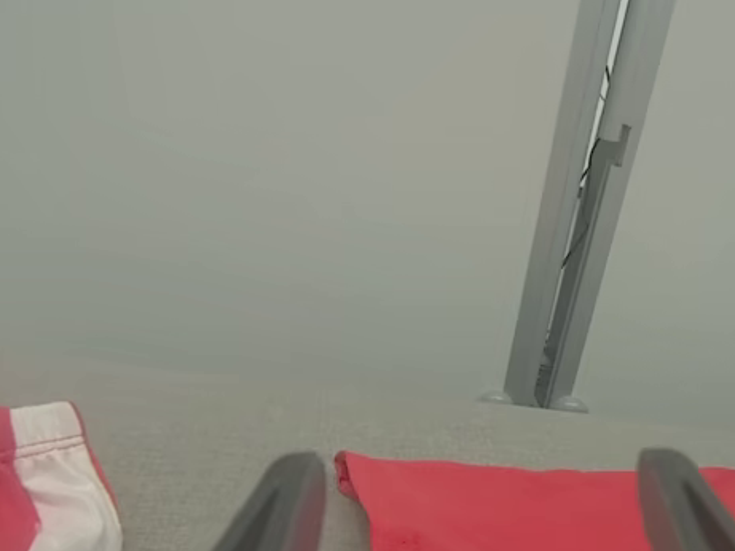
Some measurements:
the point at (628,31) depth from viewpoint: 63.7 cm
the point at (686,247) camera range: 68.1 cm
larger camera distance the point at (55,532) or the point at (595,62): the point at (595,62)
depth of the point at (471,247): 69.3 cm
the point at (58,545) ↔ the point at (628,31) distance: 56.9 cm
